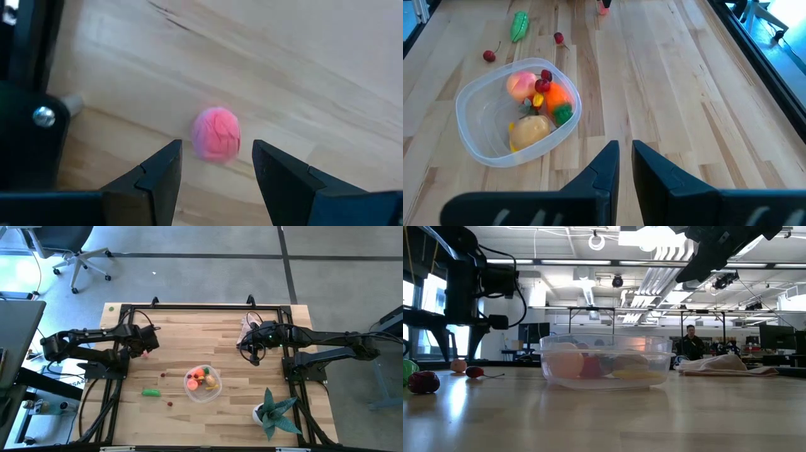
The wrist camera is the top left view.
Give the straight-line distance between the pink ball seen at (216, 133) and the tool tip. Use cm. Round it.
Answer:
1 cm.
